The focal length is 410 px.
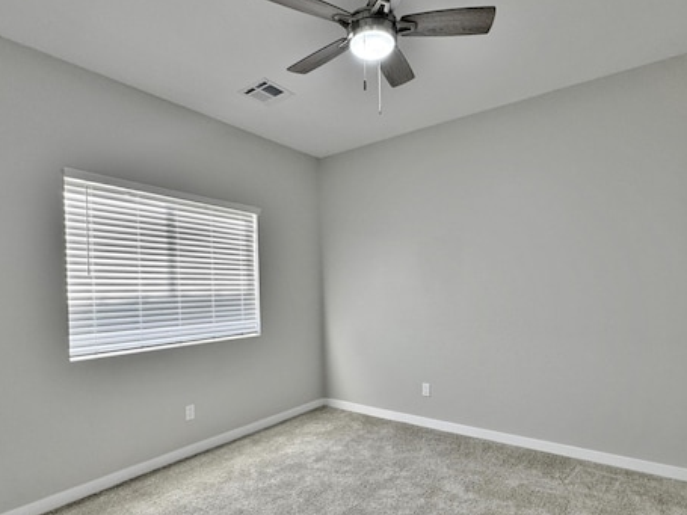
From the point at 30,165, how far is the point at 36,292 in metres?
0.75

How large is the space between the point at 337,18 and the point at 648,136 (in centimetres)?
222

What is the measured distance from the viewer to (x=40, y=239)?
2.54 meters

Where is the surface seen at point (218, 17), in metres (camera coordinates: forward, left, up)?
(2.36, 0.67, 1.28)

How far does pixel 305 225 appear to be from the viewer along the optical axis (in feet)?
14.4

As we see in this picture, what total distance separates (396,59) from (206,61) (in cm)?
128

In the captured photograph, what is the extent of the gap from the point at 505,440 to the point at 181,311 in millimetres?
2814

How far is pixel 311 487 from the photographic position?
2591 mm

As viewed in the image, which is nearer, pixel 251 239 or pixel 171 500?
pixel 171 500

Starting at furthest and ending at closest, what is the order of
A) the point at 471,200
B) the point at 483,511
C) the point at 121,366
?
the point at 471,200
the point at 121,366
the point at 483,511

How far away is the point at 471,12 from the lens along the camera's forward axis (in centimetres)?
185

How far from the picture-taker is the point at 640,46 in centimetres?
260

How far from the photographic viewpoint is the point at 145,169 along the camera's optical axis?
3.10 metres

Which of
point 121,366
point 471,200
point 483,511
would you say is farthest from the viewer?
point 471,200

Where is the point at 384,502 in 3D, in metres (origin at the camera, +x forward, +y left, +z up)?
(2.38, -0.25, -1.50)

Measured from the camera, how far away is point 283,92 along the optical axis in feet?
10.4

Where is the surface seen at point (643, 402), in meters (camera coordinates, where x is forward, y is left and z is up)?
(2.68, -2.05, -0.99)

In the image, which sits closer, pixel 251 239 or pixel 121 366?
pixel 121 366

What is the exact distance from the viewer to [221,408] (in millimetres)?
3411

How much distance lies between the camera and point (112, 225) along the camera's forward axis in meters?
2.87

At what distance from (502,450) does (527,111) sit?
2.66 meters

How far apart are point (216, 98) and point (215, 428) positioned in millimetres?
2622

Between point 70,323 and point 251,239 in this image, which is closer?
point 70,323
